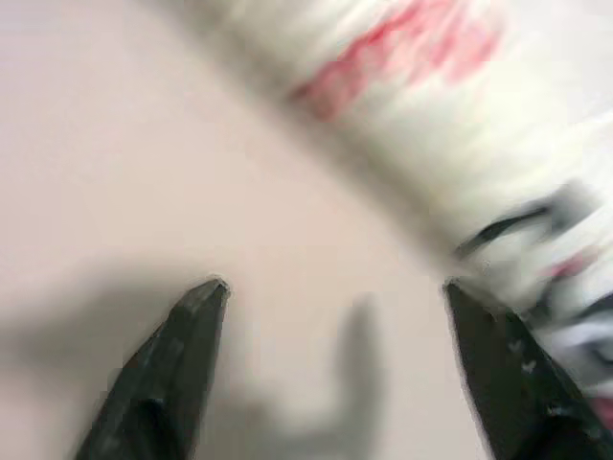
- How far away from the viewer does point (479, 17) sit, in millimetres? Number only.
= 188
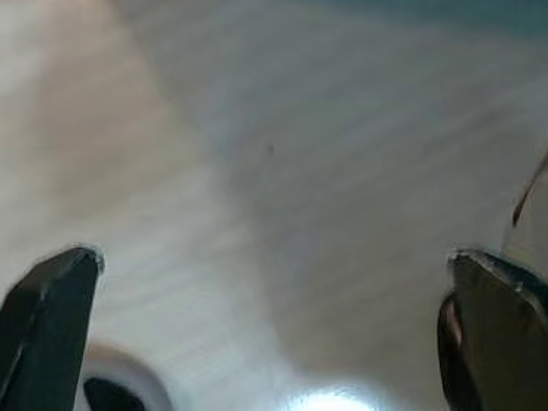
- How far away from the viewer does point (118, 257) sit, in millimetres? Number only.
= 526
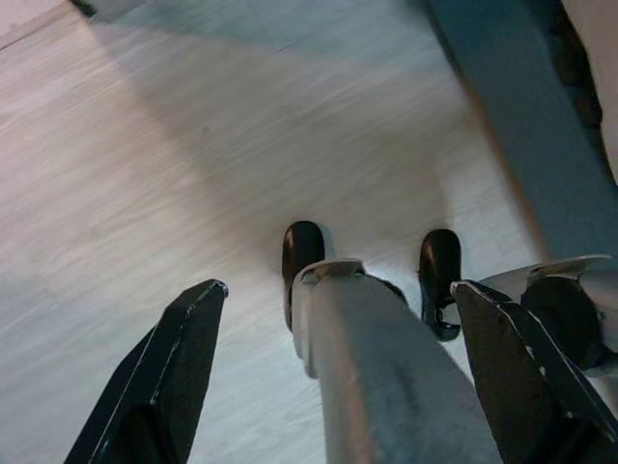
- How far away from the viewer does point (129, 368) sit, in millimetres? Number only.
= 73
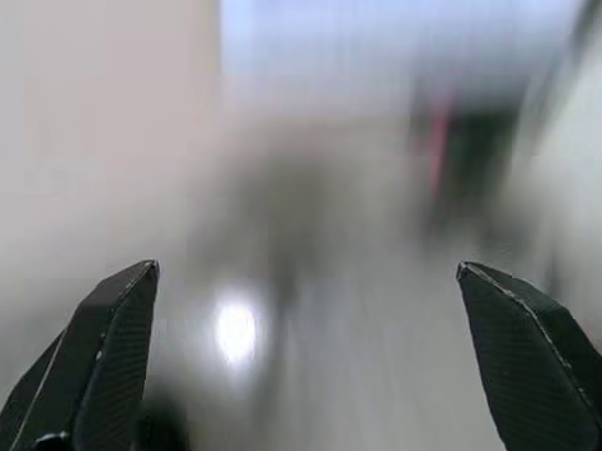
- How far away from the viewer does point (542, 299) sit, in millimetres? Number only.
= 90
